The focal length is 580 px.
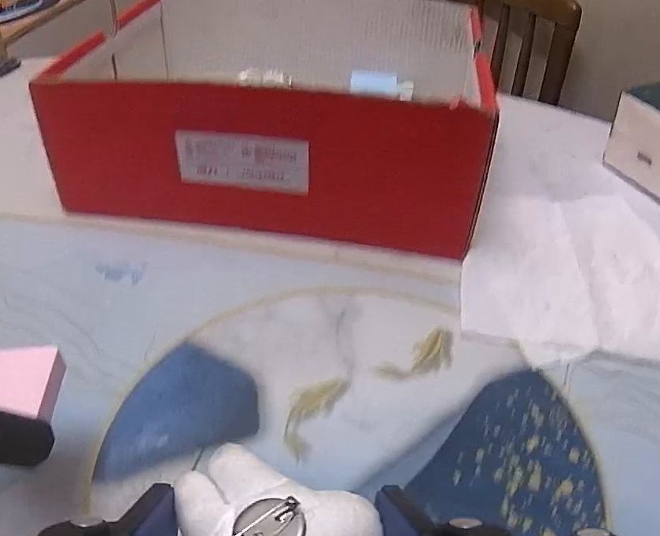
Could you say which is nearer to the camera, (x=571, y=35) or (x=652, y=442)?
(x=652, y=442)

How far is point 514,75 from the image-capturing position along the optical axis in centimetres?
109.9

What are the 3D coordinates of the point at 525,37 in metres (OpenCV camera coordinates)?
(0.381, -0.456, 1.035)

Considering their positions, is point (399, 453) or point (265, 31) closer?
point (399, 453)

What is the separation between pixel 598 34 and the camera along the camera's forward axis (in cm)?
105.0

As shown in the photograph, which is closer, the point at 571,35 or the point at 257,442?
the point at 257,442

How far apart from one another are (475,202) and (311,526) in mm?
249

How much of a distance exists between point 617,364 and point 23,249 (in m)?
0.391

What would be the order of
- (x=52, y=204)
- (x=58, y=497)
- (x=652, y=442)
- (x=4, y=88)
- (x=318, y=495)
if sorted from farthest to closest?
1. (x=4, y=88)
2. (x=52, y=204)
3. (x=652, y=442)
4. (x=58, y=497)
5. (x=318, y=495)

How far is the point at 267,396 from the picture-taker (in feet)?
0.937

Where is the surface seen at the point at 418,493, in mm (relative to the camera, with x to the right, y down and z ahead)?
(41, 100, 249)

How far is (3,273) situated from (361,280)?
23.6 centimetres

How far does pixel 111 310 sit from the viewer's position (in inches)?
12.91

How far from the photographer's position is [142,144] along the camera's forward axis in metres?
0.344

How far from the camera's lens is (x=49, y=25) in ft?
2.480

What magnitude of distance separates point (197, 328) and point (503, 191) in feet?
0.823

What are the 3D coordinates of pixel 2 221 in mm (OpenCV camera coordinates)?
(-245, -43, 396)

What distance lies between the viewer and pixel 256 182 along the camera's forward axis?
353 mm

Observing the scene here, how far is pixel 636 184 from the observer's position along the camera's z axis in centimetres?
45.9

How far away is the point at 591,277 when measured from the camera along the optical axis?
0.359m

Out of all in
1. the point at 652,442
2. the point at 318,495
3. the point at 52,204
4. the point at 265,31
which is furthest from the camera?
the point at 265,31

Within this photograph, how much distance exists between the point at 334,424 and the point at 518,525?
0.330ft

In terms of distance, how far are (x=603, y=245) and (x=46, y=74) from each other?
39.3 cm
